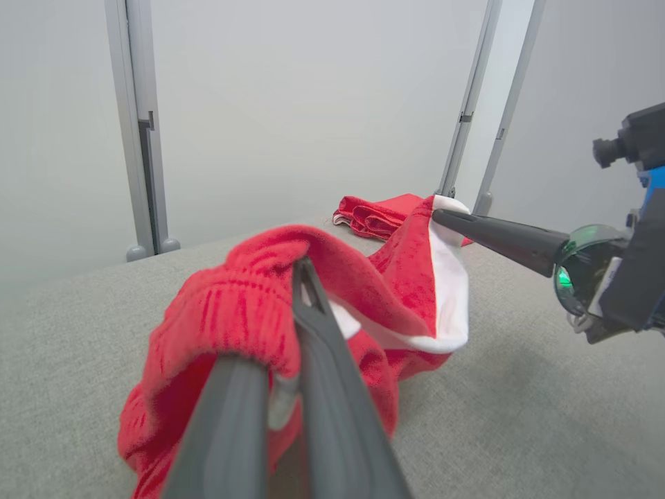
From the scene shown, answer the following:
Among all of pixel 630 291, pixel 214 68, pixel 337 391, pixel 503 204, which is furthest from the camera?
pixel 503 204

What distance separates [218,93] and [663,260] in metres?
0.68

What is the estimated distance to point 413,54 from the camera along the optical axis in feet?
3.11

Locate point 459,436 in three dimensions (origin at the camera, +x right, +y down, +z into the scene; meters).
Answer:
(0.086, 0.129, 0.246)

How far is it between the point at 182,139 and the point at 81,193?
208mm

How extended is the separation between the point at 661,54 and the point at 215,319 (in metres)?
1.26

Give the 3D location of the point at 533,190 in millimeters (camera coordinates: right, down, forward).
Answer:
(647, -190, 1169)

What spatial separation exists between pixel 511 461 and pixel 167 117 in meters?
0.68

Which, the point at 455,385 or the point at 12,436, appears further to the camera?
the point at 455,385

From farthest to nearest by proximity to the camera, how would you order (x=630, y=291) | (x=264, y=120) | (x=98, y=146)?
(x=264, y=120)
(x=98, y=146)
(x=630, y=291)

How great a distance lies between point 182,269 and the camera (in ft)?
1.24

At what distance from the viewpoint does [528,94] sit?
1.11m

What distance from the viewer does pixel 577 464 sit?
0.805ft

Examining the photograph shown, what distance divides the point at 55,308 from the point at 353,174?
0.82 m

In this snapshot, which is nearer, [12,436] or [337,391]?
[337,391]

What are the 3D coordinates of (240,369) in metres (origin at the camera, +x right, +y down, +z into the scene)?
(-0.017, 0.023, 0.063)

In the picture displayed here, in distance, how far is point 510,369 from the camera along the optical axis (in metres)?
0.31

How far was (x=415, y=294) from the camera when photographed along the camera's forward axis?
239mm

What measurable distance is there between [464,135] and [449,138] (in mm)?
60

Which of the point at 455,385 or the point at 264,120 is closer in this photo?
the point at 455,385

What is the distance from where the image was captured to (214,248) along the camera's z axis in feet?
1.44

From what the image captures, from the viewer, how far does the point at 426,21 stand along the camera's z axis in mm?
923

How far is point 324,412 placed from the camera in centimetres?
6.0
